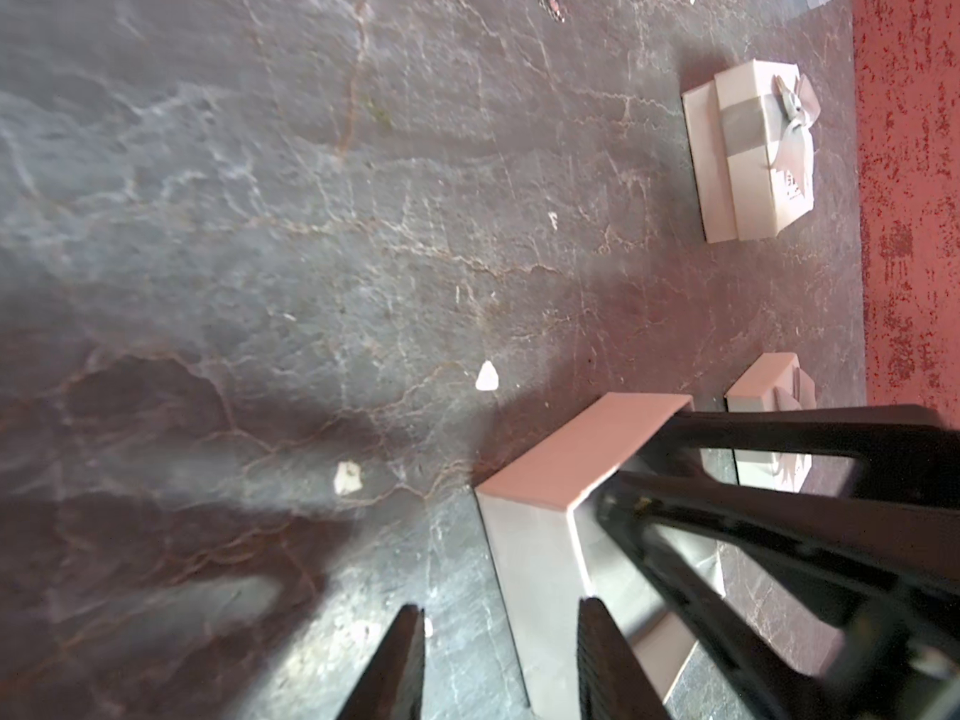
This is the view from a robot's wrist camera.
### Report fingertip-to-box at x=750, y=118 range. (in centimetres) Answer in a sentence.
The box at x=750, y=118 is 23.0 cm away.

